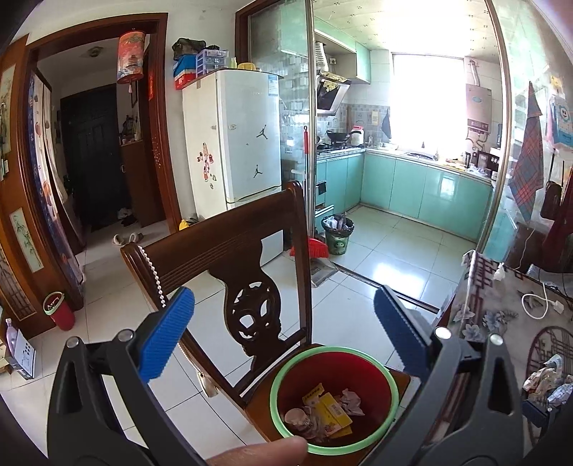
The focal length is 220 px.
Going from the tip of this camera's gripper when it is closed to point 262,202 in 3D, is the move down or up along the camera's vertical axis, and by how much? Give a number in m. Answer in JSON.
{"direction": "up", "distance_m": 0.084}

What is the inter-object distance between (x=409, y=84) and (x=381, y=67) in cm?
48.2

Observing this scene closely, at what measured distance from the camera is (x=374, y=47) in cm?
214.7

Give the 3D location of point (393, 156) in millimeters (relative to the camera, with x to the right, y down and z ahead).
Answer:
(1301, -824, 2335)

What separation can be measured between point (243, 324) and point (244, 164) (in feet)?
3.46

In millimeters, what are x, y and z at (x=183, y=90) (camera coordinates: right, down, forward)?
(-769, -1009, 1306)

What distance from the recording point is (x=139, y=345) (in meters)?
0.06

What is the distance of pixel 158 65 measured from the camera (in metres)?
1.11

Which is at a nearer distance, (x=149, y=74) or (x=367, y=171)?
(x=149, y=74)

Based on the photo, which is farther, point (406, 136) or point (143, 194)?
point (406, 136)

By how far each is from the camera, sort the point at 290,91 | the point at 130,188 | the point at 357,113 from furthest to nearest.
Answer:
1. the point at 357,113
2. the point at 130,188
3. the point at 290,91

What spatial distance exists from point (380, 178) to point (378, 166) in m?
0.15

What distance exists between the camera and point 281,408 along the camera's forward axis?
37.2cm

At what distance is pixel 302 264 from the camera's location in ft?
1.90

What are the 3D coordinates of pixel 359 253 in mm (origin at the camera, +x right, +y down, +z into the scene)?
(659, 250, 1884)

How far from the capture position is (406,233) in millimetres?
2150

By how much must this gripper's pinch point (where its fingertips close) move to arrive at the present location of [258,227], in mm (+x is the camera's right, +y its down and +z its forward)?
(-56, -30, 337)

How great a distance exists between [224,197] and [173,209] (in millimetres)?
587

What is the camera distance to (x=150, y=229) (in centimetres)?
239.6

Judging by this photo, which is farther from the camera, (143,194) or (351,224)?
(143,194)

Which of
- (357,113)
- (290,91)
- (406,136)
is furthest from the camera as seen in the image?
(357,113)

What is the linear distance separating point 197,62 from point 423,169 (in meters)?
2.46

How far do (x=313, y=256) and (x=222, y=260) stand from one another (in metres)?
1.32

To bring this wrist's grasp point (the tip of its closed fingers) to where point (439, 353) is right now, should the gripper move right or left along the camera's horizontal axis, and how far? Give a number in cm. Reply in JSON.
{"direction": "right", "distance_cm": 5.5}

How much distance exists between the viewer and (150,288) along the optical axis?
0.923 feet

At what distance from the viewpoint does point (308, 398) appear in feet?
1.43

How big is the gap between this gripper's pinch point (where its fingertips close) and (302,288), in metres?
0.49
